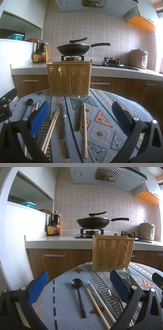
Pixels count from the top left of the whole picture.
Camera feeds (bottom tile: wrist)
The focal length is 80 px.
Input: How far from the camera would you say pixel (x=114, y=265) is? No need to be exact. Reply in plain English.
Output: From the look of it, pixel (x=114, y=265) is 31 centimetres from the camera.
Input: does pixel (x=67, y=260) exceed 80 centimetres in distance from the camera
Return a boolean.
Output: false
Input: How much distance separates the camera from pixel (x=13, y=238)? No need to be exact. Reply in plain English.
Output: The camera is separated from pixel (x=13, y=238) by 32 centimetres.
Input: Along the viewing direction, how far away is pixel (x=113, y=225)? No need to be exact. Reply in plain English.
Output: The photo places pixel (x=113, y=225) at a depth of 96 centimetres.
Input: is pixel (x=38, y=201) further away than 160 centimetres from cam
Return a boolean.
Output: false
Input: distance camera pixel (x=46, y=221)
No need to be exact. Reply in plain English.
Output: Seen from the camera, pixel (x=46, y=221) lies at a depth of 75 centimetres.
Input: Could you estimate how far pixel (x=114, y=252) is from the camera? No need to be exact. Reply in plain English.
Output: Pixel (x=114, y=252) sits 29 centimetres from the camera.
